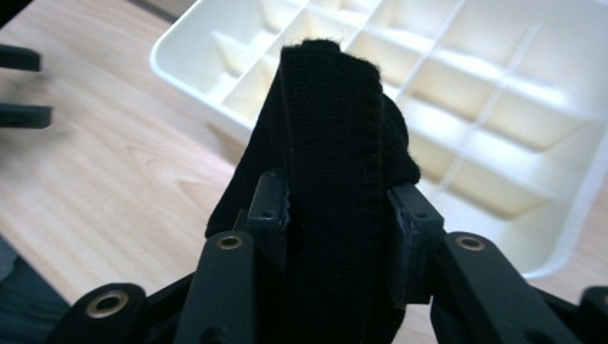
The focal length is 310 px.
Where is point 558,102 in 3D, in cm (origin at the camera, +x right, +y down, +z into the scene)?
(21.0, -5.7, 25.4)

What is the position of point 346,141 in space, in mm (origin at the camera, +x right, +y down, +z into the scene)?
(11, -8, 78)

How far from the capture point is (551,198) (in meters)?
0.186

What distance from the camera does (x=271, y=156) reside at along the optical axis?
100 millimetres

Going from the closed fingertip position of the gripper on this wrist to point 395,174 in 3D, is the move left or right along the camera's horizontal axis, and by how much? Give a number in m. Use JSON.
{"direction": "right", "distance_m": 0.018}

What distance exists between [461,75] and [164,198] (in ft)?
0.859

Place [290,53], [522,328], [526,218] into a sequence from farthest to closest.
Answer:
[526,218] → [290,53] → [522,328]

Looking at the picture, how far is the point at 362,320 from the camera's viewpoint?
8.0cm

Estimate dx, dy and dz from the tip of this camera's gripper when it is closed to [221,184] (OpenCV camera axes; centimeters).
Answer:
(-8.0, 0.4, 15.9)

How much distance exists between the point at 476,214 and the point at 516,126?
0.249 feet

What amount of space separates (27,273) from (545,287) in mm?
464

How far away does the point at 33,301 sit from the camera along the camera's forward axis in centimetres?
31.2

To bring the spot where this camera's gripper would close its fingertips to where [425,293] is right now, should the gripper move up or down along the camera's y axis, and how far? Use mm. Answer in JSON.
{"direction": "down", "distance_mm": 23}

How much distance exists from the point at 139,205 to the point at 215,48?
15.9 centimetres

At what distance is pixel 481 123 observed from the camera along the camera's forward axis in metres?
0.249

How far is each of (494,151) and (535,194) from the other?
5.9cm

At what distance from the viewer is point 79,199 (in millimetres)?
285

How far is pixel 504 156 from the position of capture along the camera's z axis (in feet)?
0.797

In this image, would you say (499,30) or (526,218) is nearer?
(526,218)

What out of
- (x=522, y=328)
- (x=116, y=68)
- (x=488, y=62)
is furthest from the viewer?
(x=116, y=68)

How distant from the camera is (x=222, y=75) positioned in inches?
12.32

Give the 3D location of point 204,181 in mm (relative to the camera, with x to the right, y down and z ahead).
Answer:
(-87, 9, 275)

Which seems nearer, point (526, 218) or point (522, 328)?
point (522, 328)

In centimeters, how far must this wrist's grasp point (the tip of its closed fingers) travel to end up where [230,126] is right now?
15.2

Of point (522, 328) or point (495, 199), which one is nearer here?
point (522, 328)

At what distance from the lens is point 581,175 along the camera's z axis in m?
0.170

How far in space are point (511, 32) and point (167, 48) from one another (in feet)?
0.898
